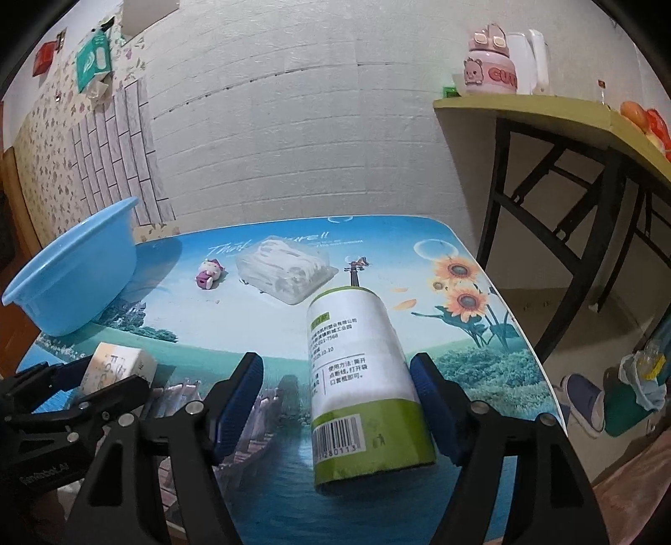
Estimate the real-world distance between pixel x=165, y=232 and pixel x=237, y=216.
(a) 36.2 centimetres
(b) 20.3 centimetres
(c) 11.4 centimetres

(a) 36.2 centimetres

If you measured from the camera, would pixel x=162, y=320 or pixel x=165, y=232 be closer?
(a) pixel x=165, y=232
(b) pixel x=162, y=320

(b) pixel x=162, y=320

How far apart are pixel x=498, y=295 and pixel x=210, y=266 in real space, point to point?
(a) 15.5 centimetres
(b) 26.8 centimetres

(b) 26.8 centimetres

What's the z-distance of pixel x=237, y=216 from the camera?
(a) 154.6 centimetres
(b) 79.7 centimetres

(b) 79.7 centimetres

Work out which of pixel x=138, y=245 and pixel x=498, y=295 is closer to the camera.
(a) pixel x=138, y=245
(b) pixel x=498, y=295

(b) pixel x=498, y=295

